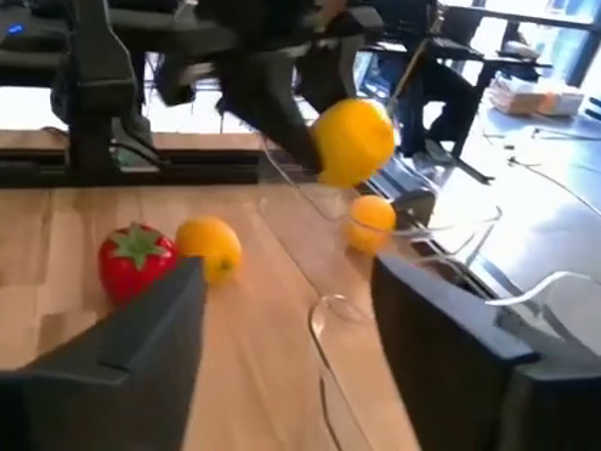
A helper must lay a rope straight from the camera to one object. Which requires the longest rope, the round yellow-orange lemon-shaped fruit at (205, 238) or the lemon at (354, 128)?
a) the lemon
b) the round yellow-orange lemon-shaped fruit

b) the round yellow-orange lemon-shaped fruit

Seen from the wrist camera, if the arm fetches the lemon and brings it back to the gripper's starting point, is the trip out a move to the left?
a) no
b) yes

a) no

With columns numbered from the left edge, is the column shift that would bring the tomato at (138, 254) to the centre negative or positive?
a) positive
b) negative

a) positive

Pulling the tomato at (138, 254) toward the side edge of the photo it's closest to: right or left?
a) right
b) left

b) left

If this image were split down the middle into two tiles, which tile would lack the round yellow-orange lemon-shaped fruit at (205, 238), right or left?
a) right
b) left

a) right

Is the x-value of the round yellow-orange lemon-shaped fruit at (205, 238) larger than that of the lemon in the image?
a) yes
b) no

b) no

